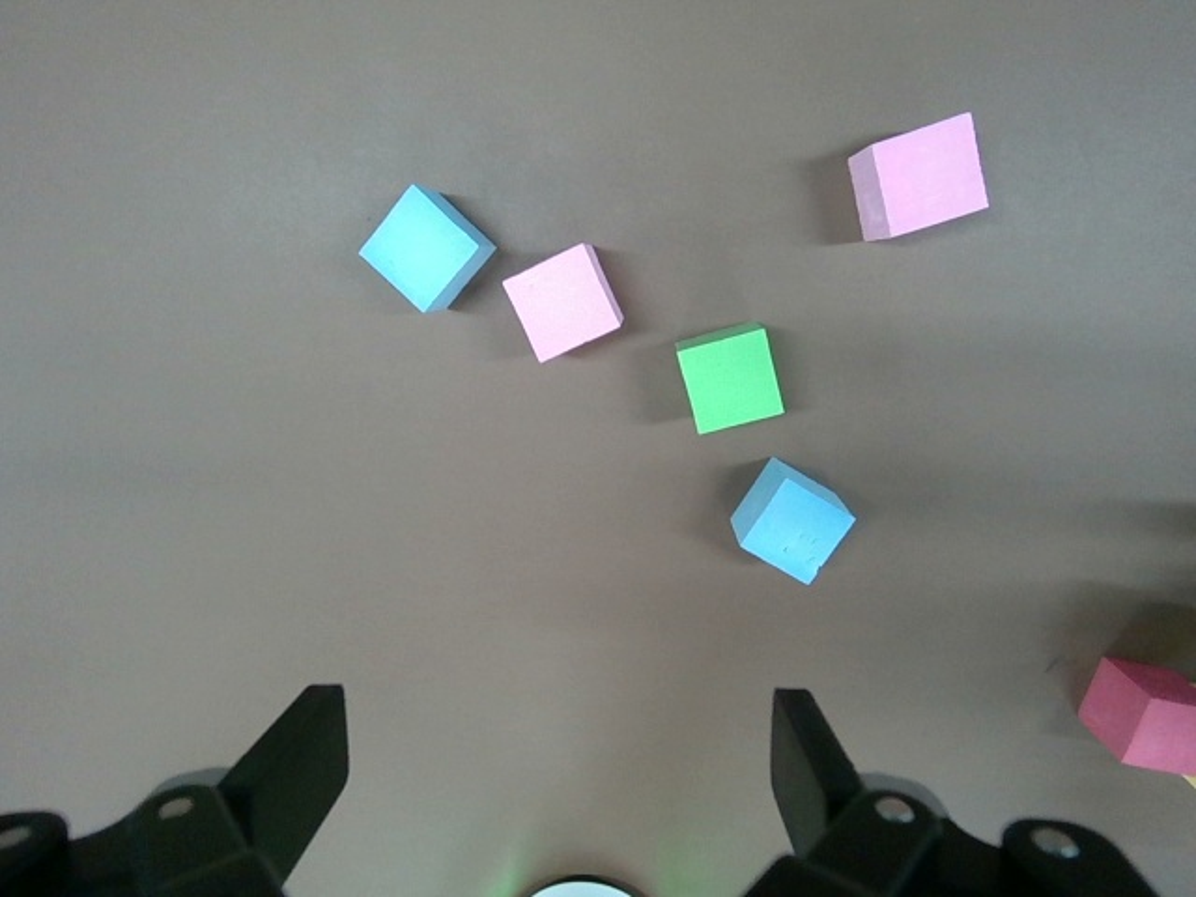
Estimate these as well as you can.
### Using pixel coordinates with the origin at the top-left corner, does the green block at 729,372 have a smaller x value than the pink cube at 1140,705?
Yes.

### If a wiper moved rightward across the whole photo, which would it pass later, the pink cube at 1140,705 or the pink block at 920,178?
The pink cube.

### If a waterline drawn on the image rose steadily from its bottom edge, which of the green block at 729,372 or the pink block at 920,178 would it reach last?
The pink block.

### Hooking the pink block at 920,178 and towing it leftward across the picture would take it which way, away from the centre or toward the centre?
Toward the centre.

